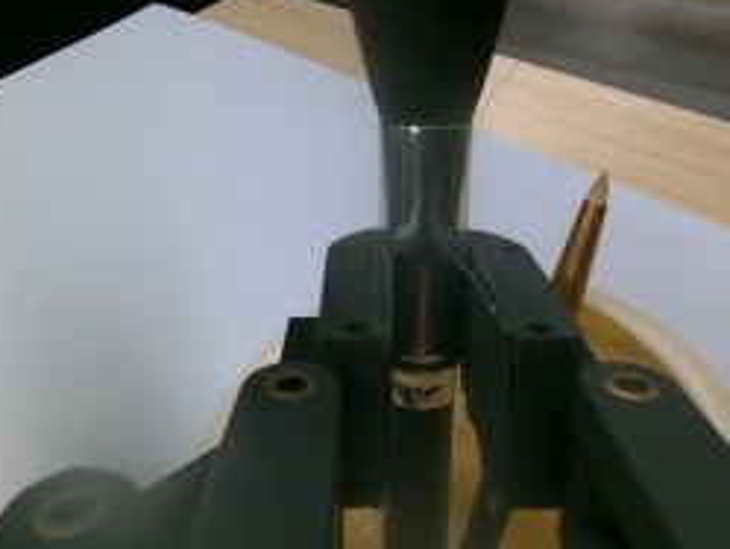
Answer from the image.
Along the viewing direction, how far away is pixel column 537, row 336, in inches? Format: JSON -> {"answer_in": 2.9}
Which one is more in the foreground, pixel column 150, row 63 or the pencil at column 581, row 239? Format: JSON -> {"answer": "pencil at column 581, row 239"}
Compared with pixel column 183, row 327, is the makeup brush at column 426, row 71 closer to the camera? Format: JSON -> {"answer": true}
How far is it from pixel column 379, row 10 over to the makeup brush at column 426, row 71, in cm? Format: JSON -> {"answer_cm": 1.1}
